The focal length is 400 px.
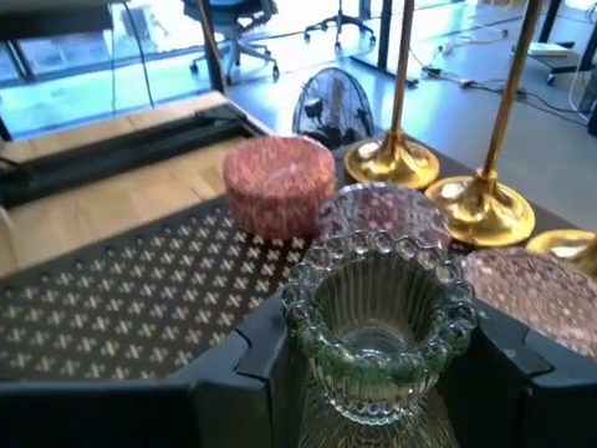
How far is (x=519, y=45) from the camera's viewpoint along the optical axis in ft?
0.584

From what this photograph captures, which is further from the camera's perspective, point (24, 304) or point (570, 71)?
point (570, 71)

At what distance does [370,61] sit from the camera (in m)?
3.268

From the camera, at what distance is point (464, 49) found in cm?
345.0

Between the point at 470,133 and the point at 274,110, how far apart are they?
126.1cm

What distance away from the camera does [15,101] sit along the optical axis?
9.481ft

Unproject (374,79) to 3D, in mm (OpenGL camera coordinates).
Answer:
(588, 1103, -3019)

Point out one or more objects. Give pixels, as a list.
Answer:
- black mesh stand (92,311)

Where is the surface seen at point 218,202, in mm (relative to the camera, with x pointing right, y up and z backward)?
(-49, 14, -258)

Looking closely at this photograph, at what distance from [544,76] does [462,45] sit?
2.774 feet

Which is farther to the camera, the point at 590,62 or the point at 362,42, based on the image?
the point at 362,42

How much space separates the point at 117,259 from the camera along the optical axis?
222 mm

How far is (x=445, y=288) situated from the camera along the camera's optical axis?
8.1cm

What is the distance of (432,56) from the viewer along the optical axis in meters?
3.339

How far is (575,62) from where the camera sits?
284.2cm

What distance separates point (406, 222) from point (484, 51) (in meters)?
3.883

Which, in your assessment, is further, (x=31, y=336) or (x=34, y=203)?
(x=34, y=203)

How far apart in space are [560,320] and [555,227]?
0.373ft
